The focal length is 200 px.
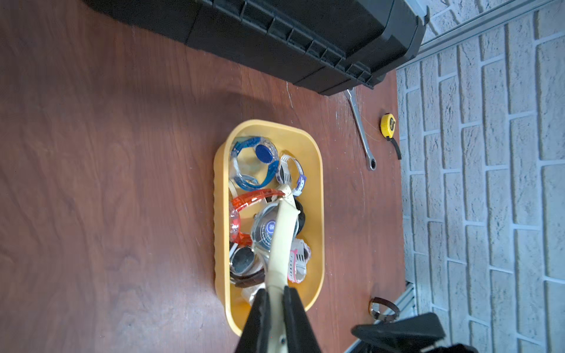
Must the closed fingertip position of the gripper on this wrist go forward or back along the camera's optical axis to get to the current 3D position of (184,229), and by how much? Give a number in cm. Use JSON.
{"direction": "forward", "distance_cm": 15.5}

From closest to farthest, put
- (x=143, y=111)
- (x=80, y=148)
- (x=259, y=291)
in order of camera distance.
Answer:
(x=259, y=291) → (x=80, y=148) → (x=143, y=111)

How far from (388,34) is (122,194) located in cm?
35.2

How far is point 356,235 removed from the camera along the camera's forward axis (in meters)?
0.491

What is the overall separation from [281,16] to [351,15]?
0.249 feet

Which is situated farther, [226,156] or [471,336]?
[471,336]

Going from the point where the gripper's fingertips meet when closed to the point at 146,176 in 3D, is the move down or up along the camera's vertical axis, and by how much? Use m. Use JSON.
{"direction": "up", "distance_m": 0.055}

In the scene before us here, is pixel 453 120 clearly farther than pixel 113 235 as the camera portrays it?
Yes

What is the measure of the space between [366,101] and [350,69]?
0.905 ft

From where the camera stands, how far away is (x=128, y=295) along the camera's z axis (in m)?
0.215

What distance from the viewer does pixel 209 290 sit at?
26.6 cm

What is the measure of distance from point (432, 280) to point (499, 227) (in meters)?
0.254

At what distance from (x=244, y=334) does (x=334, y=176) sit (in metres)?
0.398

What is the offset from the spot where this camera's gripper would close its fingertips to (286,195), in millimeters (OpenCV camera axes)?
(11, -29, 189)

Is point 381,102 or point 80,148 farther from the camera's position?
point 381,102

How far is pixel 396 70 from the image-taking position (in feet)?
2.278

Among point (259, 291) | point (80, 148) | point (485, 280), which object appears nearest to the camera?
point (259, 291)

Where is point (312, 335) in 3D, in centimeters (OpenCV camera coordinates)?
(1.1, 4.9, 6.6)

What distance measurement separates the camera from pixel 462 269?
0.610 meters

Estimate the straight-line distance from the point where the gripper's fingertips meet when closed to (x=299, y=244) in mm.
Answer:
216

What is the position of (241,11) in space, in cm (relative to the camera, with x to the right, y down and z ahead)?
(-3.6, -15.1, 18.8)

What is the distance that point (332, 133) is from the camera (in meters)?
0.437

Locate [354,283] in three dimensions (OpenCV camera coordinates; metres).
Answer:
(0.183, 0.236, 0.479)

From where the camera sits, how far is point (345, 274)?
1.505 ft

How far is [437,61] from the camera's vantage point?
60.7 centimetres

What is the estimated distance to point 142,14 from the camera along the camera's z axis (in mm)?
199

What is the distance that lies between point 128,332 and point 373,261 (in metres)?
0.537
